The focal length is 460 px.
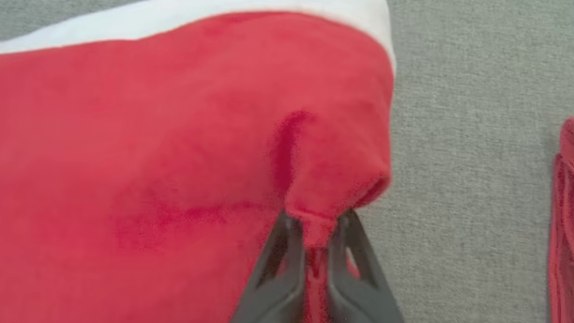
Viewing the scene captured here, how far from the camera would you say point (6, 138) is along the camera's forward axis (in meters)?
0.162

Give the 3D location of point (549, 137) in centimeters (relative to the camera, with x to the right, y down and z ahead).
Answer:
(12.0, -1.1, 20.0)

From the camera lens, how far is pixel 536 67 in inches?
8.61

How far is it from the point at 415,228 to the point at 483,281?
3.3 centimetres

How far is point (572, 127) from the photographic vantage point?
178 mm

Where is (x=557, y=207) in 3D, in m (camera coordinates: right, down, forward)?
(0.113, 0.019, 0.182)

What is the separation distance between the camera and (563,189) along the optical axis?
0.185 meters

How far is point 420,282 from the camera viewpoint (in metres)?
0.174

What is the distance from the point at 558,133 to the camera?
0.201 metres

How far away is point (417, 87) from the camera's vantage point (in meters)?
0.212

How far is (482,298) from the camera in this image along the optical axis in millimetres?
171

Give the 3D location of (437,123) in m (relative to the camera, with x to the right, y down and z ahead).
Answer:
(0.068, -0.017, 0.203)

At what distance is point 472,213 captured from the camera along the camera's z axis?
185mm
